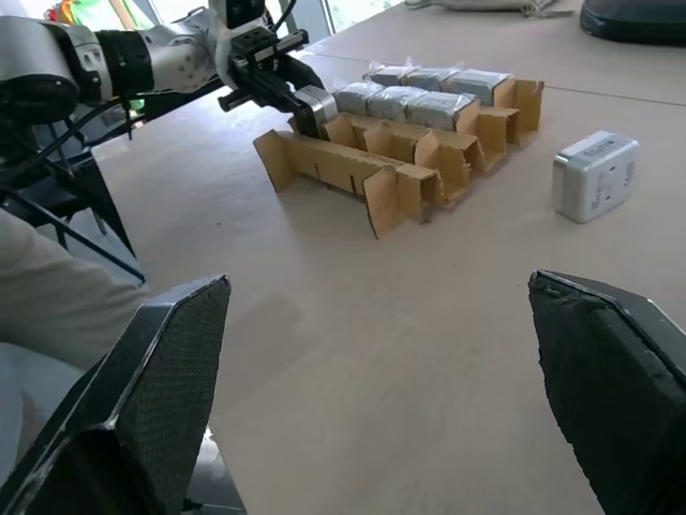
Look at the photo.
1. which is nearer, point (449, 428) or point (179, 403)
point (179, 403)
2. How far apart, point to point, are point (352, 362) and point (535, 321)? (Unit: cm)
14.1
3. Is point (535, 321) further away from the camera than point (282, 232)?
Nope
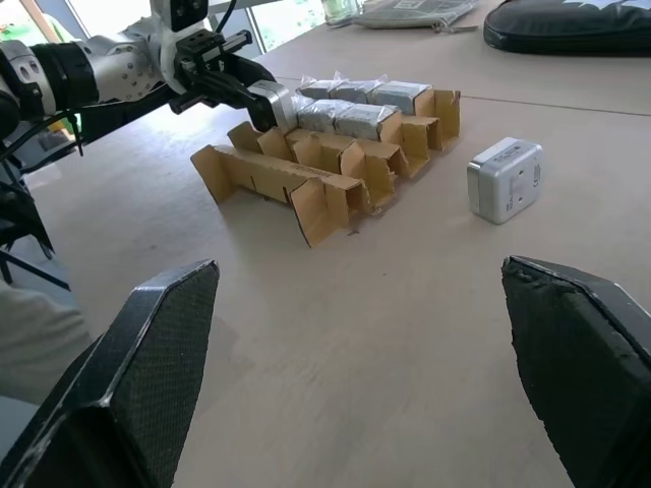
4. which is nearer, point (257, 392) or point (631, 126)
point (257, 392)
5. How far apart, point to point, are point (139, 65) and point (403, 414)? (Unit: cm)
39.6
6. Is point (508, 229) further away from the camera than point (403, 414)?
Yep
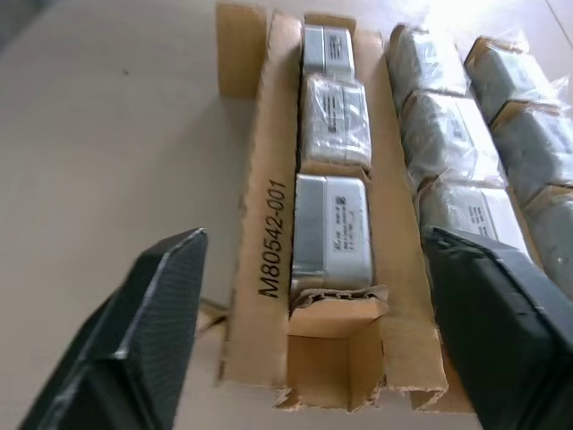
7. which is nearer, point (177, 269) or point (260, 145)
point (177, 269)
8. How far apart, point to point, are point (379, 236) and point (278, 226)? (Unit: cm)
3.5
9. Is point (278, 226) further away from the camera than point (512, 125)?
Nope
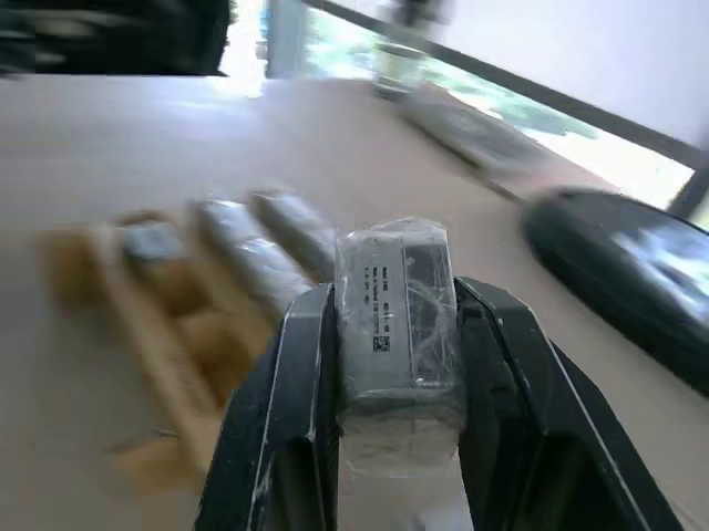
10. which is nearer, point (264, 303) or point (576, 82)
point (264, 303)
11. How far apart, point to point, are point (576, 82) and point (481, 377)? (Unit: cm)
87.0
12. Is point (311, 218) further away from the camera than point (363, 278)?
Yep
